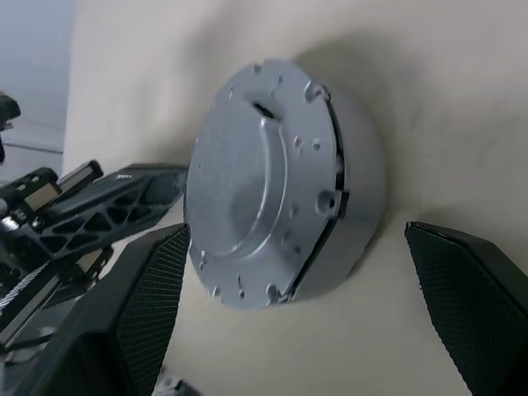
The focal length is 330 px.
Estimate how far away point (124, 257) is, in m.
0.073
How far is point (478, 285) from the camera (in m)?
0.066
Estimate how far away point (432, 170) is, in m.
0.102
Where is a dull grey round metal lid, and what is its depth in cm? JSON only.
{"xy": [262, 165], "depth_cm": 10.5}
